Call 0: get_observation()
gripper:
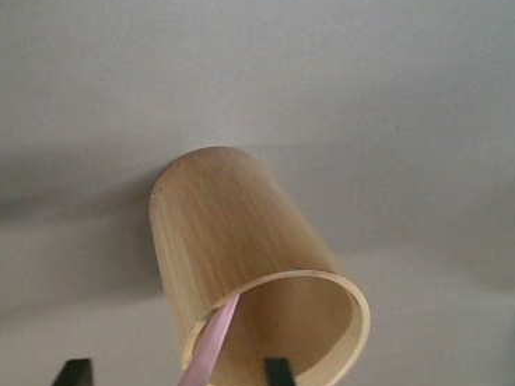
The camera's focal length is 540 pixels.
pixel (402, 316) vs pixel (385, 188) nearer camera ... pixel (385, 188)
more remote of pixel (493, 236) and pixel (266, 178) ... pixel (493, 236)
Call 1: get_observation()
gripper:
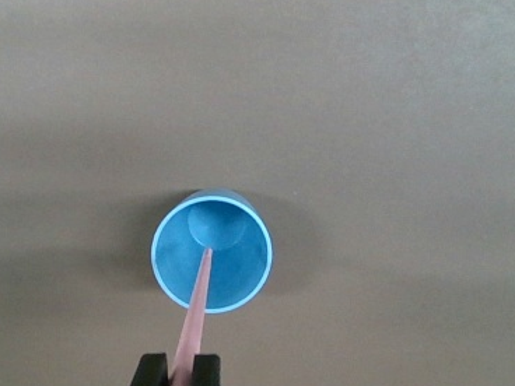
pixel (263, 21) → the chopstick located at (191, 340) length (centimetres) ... 31.0
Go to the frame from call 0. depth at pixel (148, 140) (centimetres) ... 29.8
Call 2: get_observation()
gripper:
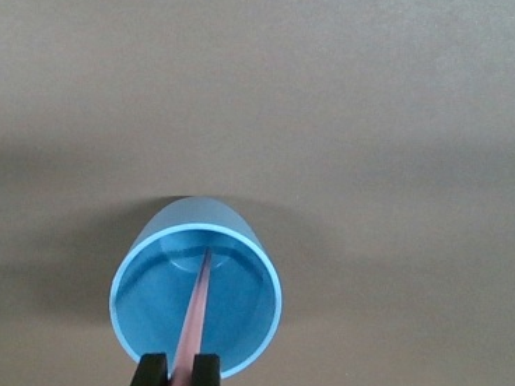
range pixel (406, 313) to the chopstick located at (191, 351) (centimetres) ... 23.8
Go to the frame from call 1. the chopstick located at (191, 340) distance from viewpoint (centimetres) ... 17.5
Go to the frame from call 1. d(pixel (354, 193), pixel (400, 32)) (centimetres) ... 13.2
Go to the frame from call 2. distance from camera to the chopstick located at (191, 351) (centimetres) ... 16.5
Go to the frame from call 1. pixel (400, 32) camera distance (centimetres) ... 43.0
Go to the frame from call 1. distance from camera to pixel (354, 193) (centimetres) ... 45.0
